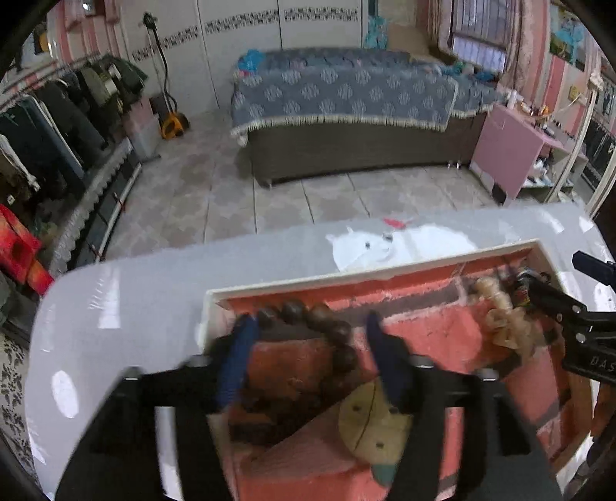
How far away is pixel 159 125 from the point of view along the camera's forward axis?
2.135 m

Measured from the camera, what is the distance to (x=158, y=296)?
194 millimetres

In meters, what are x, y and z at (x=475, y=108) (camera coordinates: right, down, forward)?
(1.156, -0.998, 1.104)

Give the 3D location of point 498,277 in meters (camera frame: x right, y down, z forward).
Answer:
(0.195, 0.025, 0.184)

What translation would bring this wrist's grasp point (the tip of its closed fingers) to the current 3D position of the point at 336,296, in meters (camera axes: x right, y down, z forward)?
(0.022, 0.000, 0.053)

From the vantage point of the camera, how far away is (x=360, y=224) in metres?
0.234

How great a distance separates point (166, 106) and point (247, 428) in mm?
3108

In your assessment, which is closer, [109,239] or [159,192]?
[109,239]

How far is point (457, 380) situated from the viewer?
60mm

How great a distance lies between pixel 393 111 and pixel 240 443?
1485mm

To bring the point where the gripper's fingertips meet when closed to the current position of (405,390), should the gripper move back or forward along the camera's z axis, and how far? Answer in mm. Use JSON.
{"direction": "back", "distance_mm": 71}

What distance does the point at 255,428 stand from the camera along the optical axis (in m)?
0.132

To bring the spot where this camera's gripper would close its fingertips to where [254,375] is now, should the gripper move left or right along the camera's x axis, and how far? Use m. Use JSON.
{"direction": "left", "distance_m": 0.039}

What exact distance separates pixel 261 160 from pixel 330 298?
128.1 centimetres

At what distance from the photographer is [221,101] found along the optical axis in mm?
2513

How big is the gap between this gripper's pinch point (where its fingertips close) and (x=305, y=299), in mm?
50

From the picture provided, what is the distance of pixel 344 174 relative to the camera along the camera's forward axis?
153.1 cm

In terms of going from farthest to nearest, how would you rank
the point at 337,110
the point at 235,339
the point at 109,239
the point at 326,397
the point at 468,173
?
1. the point at 468,173
2. the point at 109,239
3. the point at 337,110
4. the point at 326,397
5. the point at 235,339

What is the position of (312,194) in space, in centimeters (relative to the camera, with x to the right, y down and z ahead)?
(2.8, -36.1, 143.0)

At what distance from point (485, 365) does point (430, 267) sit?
0.102 meters

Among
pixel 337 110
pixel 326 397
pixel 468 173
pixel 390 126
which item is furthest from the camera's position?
pixel 468 173

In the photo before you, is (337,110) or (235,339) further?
(337,110)

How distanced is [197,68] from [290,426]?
335.7cm

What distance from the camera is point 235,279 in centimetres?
20.5

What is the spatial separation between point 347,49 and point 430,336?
3.108 metres

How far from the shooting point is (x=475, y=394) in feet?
0.167
